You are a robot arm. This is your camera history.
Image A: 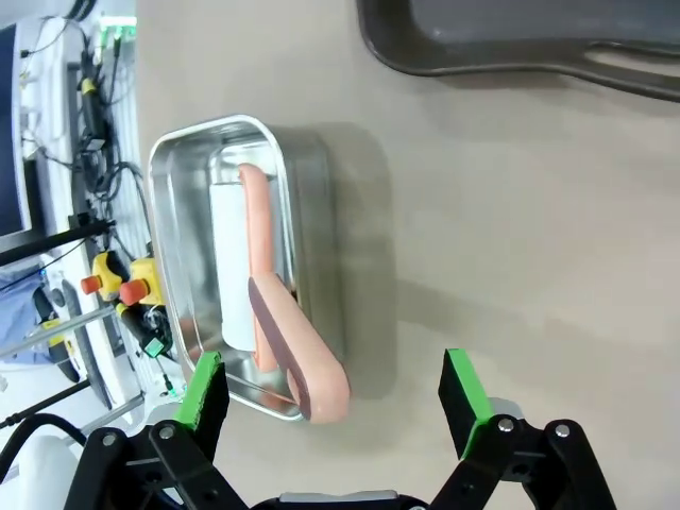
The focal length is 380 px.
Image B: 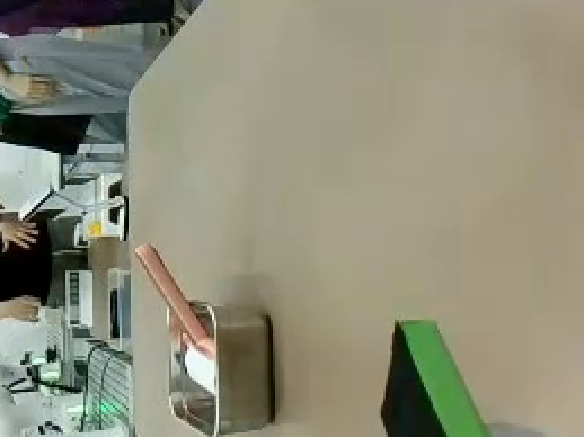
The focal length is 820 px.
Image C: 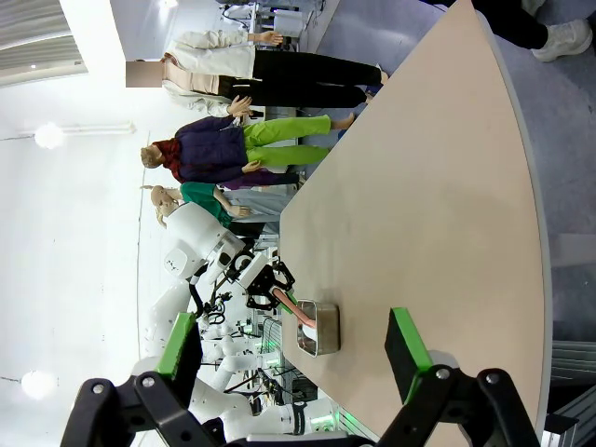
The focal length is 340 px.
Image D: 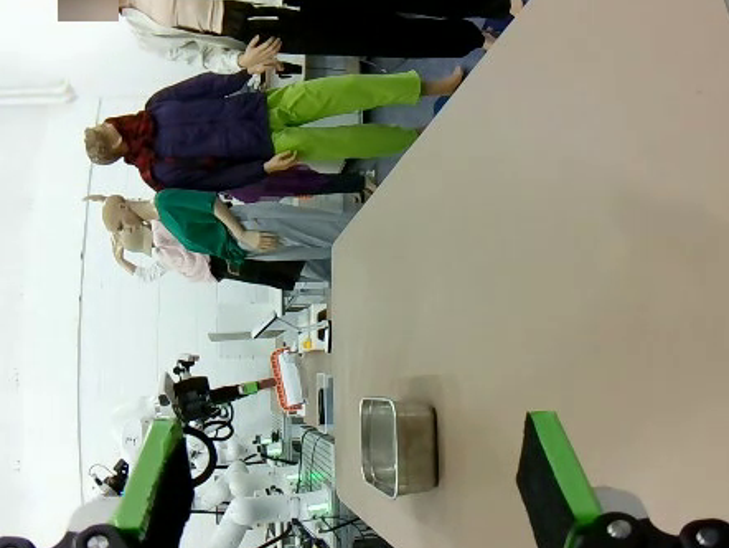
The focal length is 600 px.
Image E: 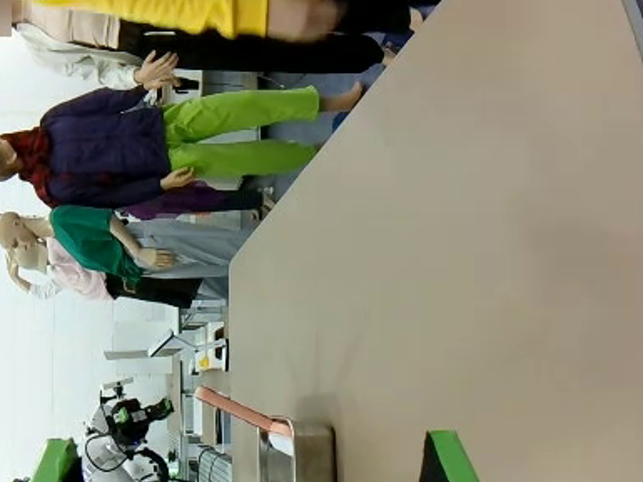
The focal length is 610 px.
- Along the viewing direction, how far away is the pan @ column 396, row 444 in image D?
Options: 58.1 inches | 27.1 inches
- 27.1 inches
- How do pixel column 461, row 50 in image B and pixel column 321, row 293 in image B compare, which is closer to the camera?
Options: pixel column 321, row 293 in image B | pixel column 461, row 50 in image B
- pixel column 461, row 50 in image B
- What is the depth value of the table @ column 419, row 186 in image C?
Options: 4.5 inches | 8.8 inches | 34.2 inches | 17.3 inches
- 17.3 inches
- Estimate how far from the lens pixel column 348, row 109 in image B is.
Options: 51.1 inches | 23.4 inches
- 23.4 inches
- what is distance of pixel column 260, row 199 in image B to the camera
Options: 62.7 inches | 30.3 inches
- 30.3 inches
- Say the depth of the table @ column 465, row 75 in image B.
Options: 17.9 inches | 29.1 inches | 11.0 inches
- 17.9 inches
